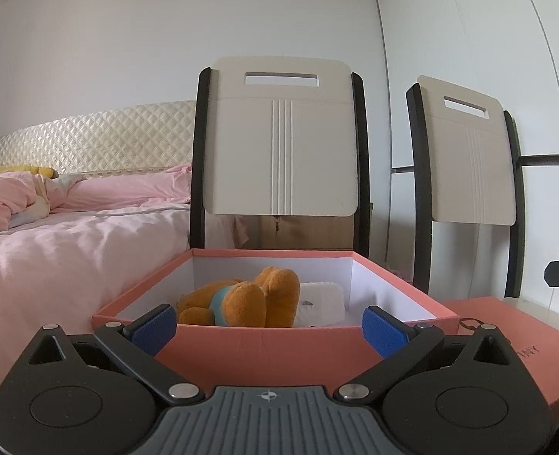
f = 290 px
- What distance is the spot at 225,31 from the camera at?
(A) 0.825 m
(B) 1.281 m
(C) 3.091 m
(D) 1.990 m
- (B) 1.281 m
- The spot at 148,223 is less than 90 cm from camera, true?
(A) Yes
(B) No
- (A) Yes
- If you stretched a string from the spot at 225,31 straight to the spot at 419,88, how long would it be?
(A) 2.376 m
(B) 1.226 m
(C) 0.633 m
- (B) 1.226 m
